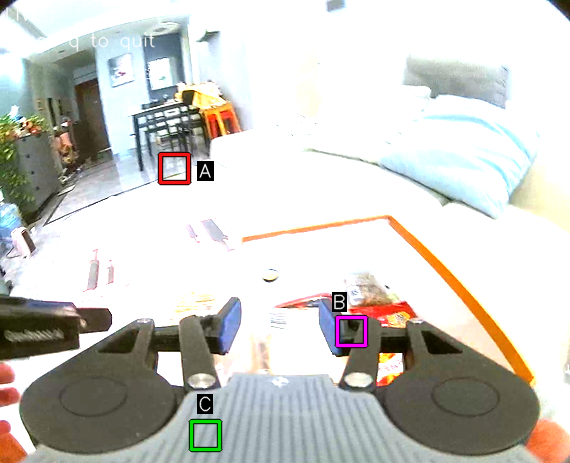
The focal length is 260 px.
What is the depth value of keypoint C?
About 0.039 m.
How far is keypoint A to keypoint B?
About 3.095 m.
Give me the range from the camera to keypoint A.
About 2.803 m.
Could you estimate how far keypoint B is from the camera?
About 0.093 m.
